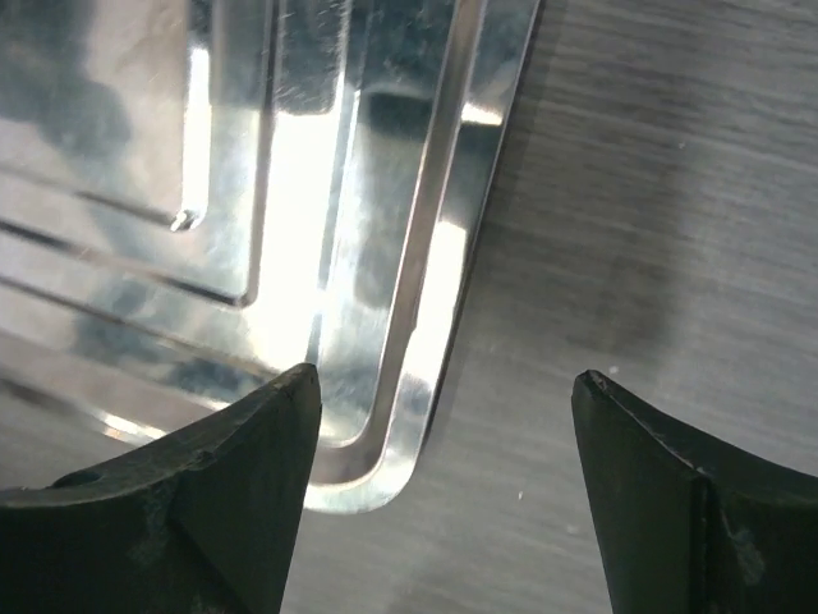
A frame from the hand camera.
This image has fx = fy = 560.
The side-to-side move that centers the gripper on the silver tray near (208, 163) is 0.071 m left.
The gripper's remaining advance to be level with the silver tray near (208, 163) is 0.058 m.
